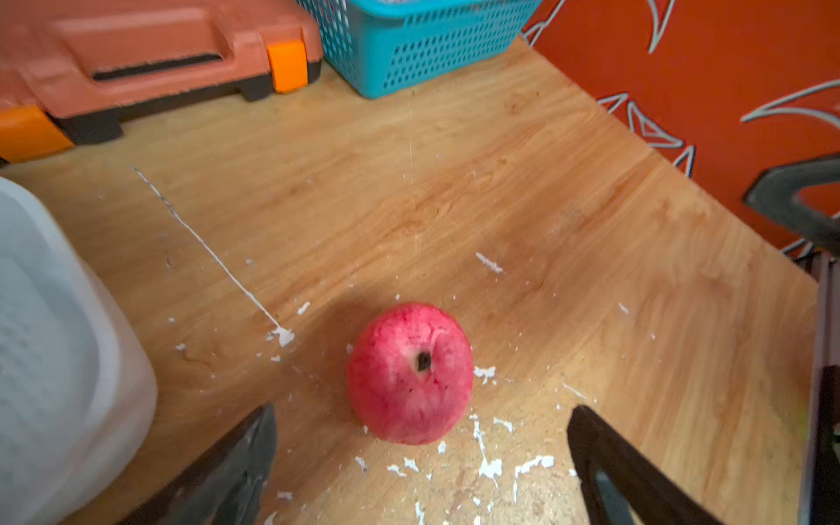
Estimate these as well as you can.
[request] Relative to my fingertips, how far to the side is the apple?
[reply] left by 0.007 m
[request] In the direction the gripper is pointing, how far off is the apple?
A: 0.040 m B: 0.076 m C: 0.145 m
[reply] A
